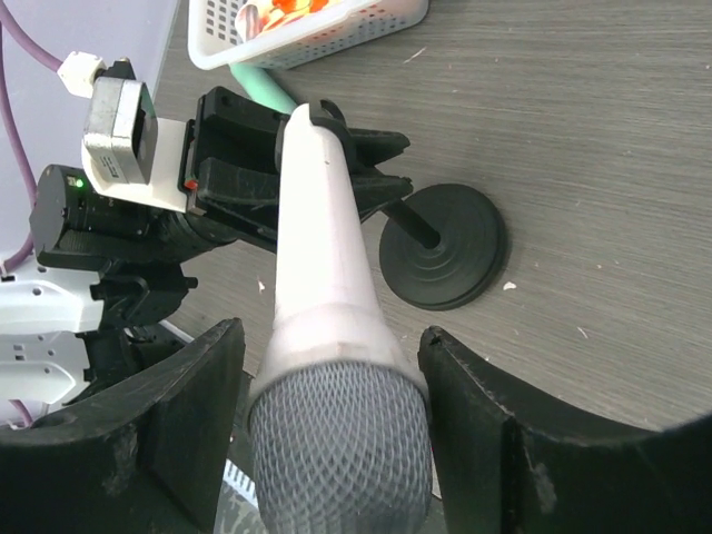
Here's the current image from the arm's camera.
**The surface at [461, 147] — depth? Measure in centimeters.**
43.1 cm

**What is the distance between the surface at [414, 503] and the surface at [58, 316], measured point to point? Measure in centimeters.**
33.4 cm

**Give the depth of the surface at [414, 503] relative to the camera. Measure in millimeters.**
103 mm

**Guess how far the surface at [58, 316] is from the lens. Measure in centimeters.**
34.4 cm

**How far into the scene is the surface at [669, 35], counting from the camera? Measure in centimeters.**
35.1 cm

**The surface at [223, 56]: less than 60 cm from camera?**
yes

